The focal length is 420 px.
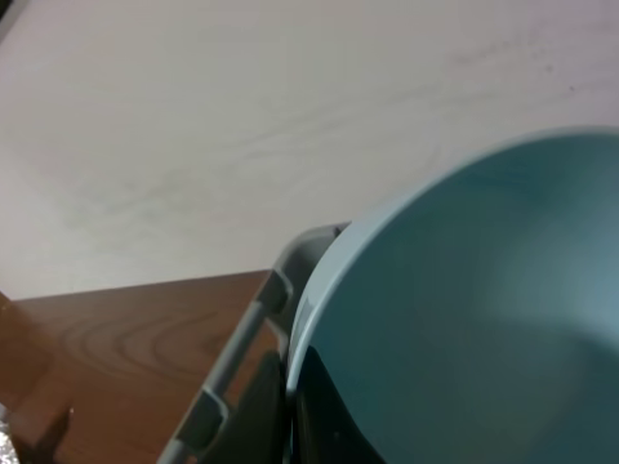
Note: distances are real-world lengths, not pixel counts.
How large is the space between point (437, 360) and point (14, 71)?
50.8cm

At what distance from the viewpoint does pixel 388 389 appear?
0.122 m

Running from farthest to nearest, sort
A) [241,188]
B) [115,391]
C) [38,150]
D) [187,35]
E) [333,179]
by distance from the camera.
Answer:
[38,150] > [115,391] > [241,188] > [333,179] > [187,35]

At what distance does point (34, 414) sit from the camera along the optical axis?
20.84 inches

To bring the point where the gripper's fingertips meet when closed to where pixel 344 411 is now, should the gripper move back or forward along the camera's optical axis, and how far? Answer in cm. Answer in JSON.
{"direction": "back", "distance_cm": 2.9}

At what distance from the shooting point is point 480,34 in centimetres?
25.1

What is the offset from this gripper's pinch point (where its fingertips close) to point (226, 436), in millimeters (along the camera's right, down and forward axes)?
(-4, -6, -37)

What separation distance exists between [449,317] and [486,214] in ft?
0.106

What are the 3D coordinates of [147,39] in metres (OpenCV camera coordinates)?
(-0.134, -0.160, 0.334)

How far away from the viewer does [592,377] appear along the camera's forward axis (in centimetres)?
13.1

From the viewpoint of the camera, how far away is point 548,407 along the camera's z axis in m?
0.132

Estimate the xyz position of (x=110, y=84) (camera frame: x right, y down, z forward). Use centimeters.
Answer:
(-19.1, -14.2, 38.4)

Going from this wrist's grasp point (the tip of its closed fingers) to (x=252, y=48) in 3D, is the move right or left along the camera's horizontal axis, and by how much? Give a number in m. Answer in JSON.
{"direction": "left", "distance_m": 0.035}

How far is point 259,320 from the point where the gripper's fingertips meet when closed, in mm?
183

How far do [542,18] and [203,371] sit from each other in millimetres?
394

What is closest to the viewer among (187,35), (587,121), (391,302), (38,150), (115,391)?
(391,302)

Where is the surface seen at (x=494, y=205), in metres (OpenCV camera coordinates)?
(0.050, -0.007, 0.118)

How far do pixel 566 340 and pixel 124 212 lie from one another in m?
0.511

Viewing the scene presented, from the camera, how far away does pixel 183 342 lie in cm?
47.7

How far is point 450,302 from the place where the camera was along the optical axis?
0.127 m

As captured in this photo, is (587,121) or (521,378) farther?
(587,121)

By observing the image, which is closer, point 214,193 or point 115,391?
point 214,193

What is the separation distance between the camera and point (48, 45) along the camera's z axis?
37.9 centimetres

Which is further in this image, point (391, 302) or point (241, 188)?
point (241, 188)

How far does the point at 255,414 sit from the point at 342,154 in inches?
11.66

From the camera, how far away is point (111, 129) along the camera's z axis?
16.81 inches

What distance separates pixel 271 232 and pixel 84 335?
0.402m
